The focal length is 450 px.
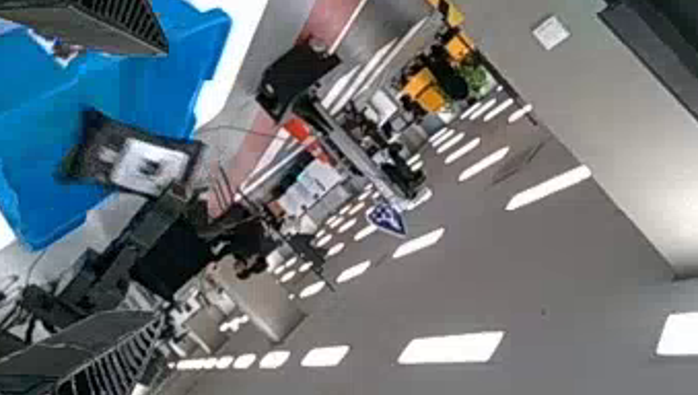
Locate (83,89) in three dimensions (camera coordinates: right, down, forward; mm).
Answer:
(-284, -116, 457)

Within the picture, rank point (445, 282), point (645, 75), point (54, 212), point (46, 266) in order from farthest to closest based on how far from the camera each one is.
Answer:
point (445, 282), point (46, 266), point (645, 75), point (54, 212)

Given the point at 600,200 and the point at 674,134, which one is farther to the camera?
the point at 600,200

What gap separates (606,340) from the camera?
105.16 inches

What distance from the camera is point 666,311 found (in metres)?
2.54

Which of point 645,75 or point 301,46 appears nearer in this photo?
point 645,75

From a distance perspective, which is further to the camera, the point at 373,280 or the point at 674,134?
the point at 373,280

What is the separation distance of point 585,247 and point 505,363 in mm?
1179

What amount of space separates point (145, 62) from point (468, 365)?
3.39m

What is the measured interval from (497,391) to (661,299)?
111.8 centimetres

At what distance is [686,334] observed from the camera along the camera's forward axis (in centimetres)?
231.1

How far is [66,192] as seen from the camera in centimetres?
54.2

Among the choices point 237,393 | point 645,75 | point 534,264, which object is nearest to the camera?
point 645,75

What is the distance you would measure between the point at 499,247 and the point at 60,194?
449.9cm

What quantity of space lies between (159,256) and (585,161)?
3857 millimetres

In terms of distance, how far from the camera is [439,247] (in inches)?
220.58

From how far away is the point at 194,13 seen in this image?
38.7 centimetres

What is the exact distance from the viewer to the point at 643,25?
4.474ft

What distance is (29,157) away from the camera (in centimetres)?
46.9

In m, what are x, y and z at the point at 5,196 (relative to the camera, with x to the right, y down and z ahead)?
(-0.305, -0.001, 0.376)

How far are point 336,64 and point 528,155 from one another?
391.1 cm

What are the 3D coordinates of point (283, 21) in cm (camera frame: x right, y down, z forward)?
(-42.6, -113.1, 281.8)

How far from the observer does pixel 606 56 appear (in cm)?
210.4
